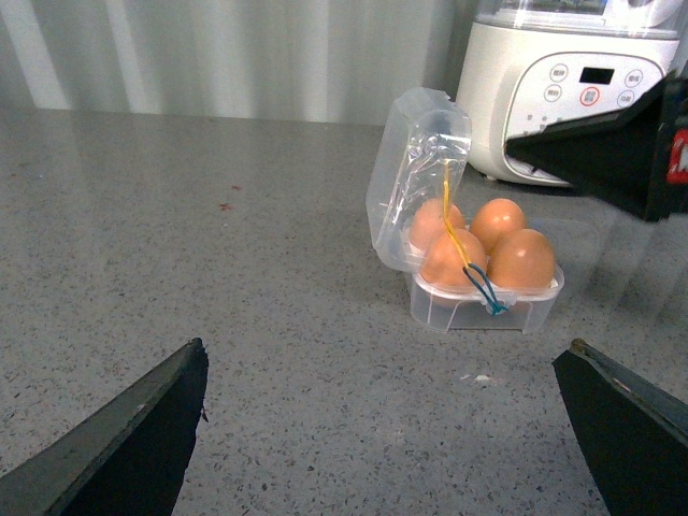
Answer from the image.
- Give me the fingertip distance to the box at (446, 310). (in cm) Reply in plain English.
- Right now, the box at (446, 310) is 17.6 centimetres from the gripper tips.
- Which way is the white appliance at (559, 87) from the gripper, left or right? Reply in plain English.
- Compared with the jaws, the white appliance at (559, 87) is off to the right.
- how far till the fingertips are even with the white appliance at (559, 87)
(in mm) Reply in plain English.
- In the gripper's forward direction, the gap from the tips to the white appliance at (559, 87) measures 380 millimetres.
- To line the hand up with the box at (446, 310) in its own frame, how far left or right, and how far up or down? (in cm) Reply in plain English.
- The in-plane displacement from the gripper axis to the box at (446, 310) amounts to 5.6 centimetres right and 9.0 centimetres down.
